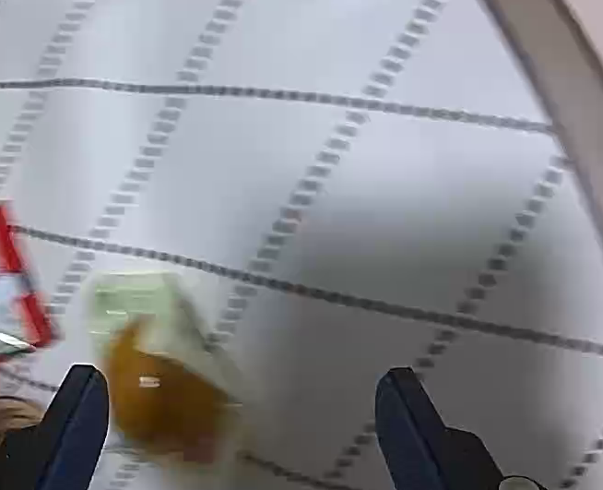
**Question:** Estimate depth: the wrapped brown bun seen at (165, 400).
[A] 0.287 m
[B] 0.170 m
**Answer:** B

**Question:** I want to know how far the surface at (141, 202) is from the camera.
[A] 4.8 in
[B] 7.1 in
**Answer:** B

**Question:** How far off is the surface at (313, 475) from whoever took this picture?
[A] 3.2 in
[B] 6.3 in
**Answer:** B

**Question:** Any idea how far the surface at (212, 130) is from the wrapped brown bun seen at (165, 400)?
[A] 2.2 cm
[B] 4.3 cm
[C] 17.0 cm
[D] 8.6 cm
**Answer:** D

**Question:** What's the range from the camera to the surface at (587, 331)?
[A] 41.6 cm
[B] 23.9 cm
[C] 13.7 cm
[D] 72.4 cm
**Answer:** C

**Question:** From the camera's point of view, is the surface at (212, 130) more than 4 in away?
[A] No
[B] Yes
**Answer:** B

